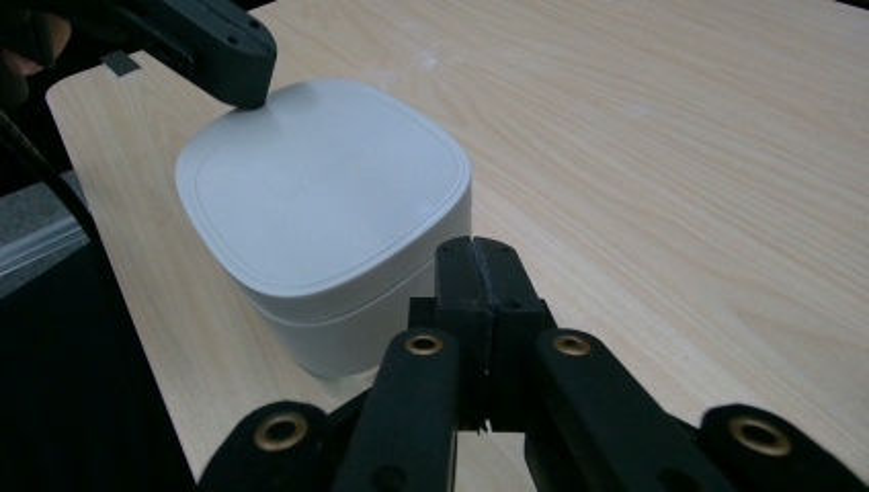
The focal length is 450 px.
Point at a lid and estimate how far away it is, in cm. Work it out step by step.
Location: (320, 177)
Edge pixels: (219, 259), (427, 120)
Span in the image = √((427 - 219)² + (259 - 120)²) = 250 px
Actual span ≈ 7.2 cm
Distance from the camera = focal length · actual span / span in the image = 450 · 7.2 / 250 = 13.0 cm
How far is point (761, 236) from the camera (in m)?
0.242
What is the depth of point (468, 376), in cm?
7.9
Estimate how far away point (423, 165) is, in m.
0.127
